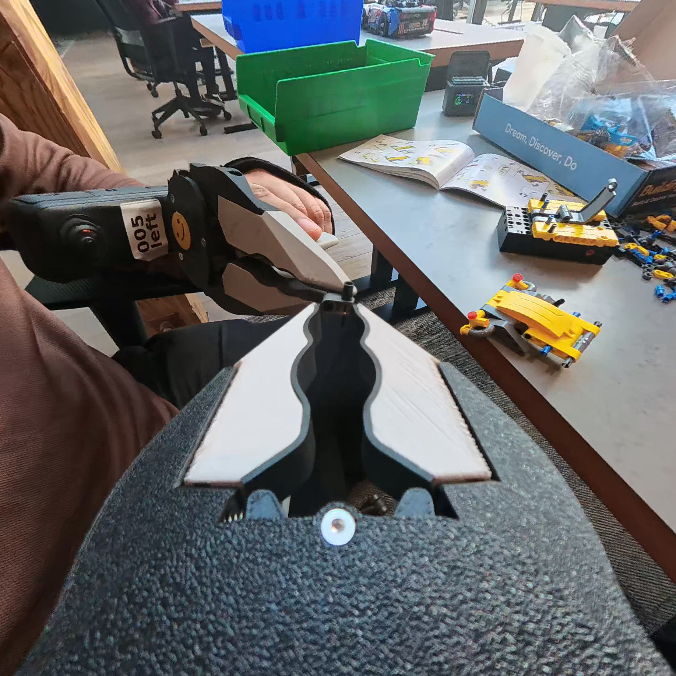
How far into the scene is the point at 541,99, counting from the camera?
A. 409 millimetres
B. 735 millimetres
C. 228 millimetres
A
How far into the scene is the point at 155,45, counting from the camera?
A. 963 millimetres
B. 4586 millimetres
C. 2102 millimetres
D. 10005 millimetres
C
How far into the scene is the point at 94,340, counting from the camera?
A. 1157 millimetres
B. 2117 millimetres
A
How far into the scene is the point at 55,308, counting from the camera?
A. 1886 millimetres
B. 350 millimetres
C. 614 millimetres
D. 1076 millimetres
B
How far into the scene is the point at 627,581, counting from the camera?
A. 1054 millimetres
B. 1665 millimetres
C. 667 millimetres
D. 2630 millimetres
C
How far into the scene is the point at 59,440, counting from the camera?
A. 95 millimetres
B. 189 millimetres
B
